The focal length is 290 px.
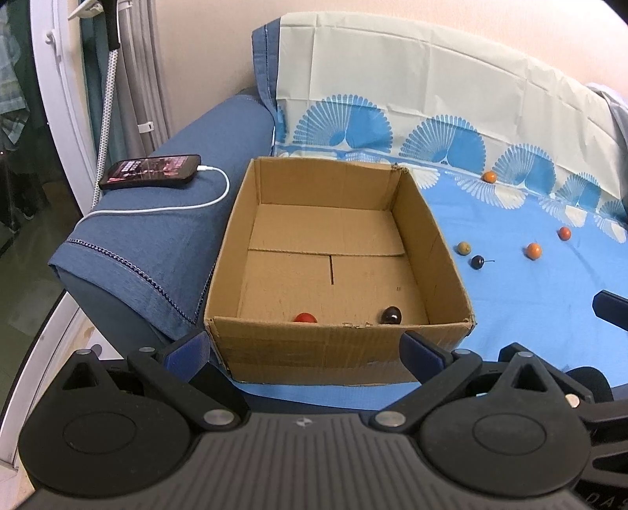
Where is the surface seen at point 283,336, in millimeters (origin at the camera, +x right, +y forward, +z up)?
(-21, 266, -70)

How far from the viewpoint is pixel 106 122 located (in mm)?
558

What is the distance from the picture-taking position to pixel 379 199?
21.14 inches

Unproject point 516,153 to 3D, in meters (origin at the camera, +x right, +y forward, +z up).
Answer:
(0.627, 0.660, 0.322)

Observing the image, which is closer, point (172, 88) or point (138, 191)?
point (138, 191)

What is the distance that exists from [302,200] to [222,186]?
0.590 feet

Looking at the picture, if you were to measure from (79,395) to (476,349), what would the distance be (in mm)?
457

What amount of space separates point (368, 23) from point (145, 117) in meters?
0.682

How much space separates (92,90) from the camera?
580 millimetres

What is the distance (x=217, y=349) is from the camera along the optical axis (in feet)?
0.933

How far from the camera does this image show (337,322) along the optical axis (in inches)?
14.92

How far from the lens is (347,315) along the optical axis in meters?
0.388

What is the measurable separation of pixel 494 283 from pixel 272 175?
45.6cm

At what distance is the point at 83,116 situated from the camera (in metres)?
0.676

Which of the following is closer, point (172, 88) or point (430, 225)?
point (430, 225)

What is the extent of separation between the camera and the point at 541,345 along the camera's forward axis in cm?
36.2

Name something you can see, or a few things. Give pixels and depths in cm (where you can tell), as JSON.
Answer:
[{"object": "red fruit", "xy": [305, 317]}, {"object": "dark fruit", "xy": [391, 315], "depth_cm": 36.2}, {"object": "pale patterned cover", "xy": [432, 90], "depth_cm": 62.0}, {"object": "greenish fruit", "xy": [463, 248], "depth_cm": 50.5}, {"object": "phone", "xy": [151, 171], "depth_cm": 36.8}, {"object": "open cardboard box", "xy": [243, 220], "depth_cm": 42.8}]

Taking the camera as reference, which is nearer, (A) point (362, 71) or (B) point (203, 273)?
(B) point (203, 273)
